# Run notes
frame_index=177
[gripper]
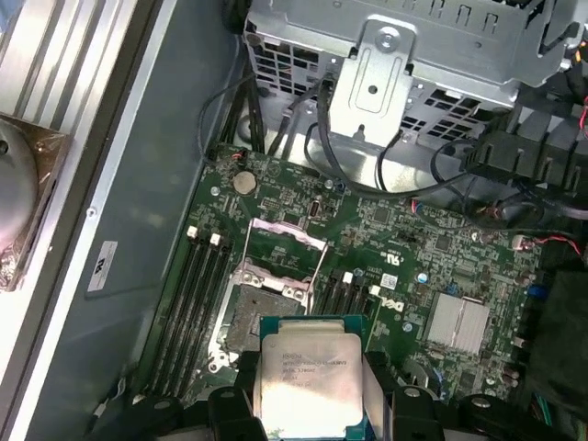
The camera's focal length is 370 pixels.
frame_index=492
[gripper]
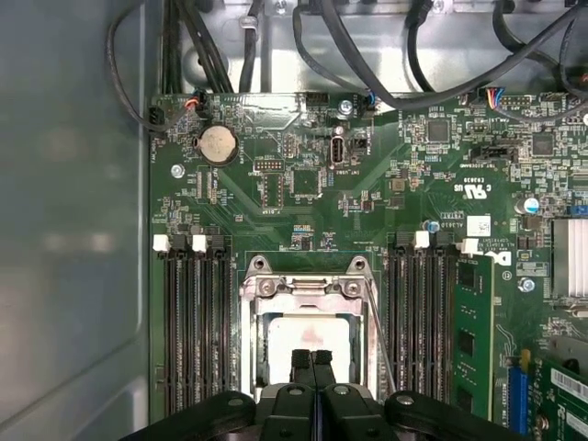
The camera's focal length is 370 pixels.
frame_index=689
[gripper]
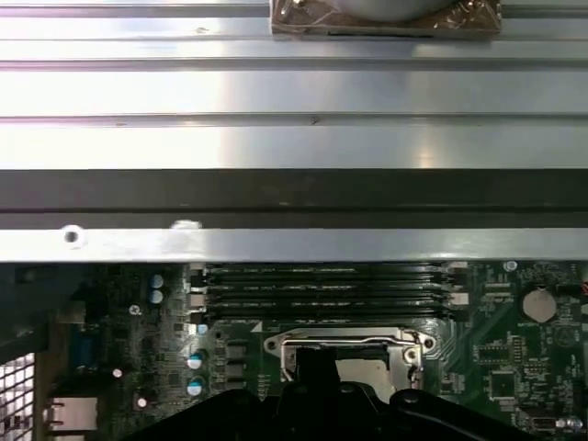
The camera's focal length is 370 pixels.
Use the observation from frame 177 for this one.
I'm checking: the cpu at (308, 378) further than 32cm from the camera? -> no
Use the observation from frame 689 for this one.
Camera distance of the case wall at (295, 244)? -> ~7.3cm
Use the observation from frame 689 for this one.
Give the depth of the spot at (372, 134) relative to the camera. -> ~25.7cm
